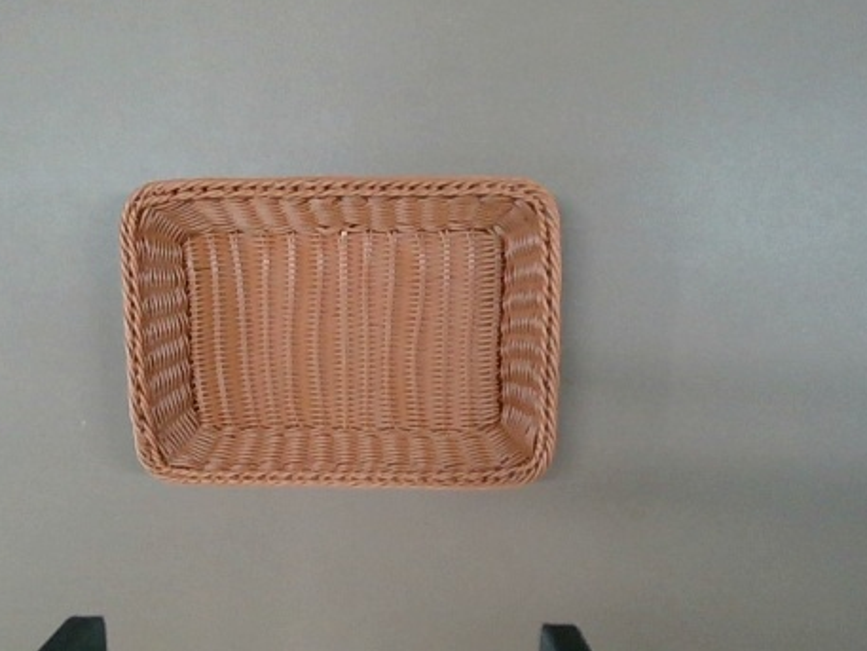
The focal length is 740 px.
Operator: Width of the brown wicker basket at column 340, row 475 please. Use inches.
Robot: 9.6 in
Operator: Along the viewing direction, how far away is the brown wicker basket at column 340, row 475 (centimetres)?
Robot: 60.6 cm
